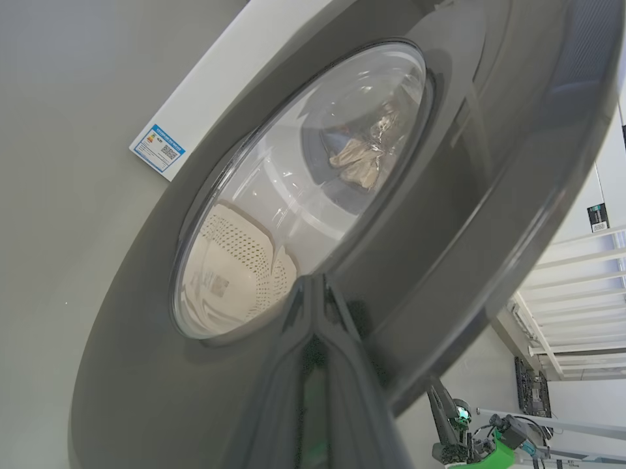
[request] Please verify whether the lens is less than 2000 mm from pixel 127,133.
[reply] yes
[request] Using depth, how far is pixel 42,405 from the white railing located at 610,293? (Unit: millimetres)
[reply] about 2122 mm
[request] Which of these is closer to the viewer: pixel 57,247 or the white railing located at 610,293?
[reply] pixel 57,247
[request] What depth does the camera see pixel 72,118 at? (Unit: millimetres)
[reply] about 594 mm
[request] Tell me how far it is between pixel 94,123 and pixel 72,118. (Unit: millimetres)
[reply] about 36 mm
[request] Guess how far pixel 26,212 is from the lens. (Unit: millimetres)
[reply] about 507 mm
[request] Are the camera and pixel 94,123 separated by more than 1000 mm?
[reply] no
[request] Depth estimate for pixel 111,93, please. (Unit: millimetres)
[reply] about 658 mm
